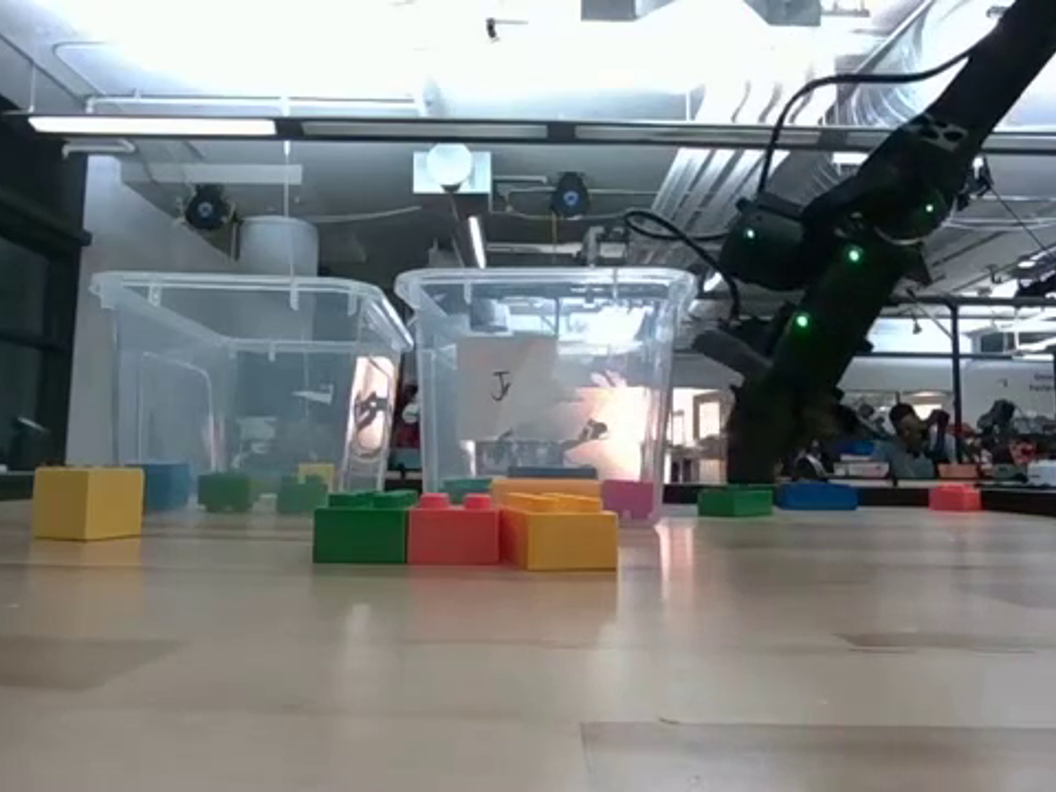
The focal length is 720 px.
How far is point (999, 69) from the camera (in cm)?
48.7
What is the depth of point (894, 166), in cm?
50.7
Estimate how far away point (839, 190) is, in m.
0.525
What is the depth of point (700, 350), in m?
0.526
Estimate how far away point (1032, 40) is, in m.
0.476
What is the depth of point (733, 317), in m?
0.582
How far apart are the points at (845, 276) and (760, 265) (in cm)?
7.0
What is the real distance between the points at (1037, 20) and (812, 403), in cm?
29.2
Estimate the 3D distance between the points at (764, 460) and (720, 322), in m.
0.118
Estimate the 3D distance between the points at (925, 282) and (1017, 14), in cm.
18.3
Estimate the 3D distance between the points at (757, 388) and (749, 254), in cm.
13.3
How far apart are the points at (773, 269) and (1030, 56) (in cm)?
21.0
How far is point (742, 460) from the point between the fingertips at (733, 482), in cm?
2.3
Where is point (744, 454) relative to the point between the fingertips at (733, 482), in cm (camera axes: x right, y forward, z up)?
0.5, -1.4, 2.4
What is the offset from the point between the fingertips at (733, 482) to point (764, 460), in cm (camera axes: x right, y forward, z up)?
2.0, -1.4, 1.9
